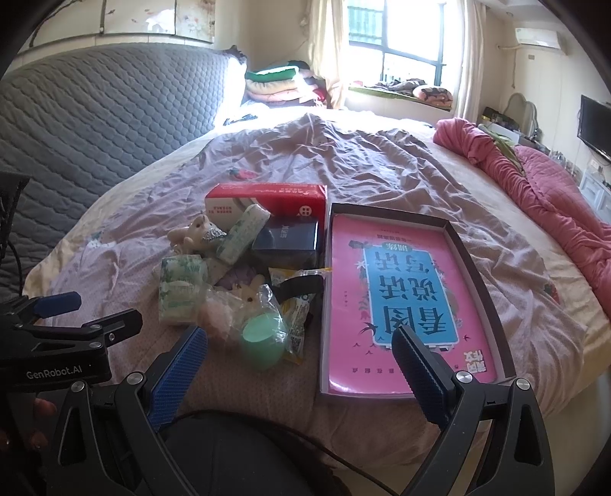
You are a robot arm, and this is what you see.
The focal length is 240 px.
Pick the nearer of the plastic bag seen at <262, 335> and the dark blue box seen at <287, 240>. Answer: the plastic bag
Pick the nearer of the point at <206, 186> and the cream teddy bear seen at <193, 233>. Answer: the cream teddy bear seen at <193, 233>
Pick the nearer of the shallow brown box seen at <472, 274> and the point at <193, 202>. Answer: the shallow brown box seen at <472, 274>
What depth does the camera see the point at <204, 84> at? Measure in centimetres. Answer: approx. 95.2 cm
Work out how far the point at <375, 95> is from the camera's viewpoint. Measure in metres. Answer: approx. 2.261 m
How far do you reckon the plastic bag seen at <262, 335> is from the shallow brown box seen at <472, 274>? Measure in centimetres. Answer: approx. 30.3 cm
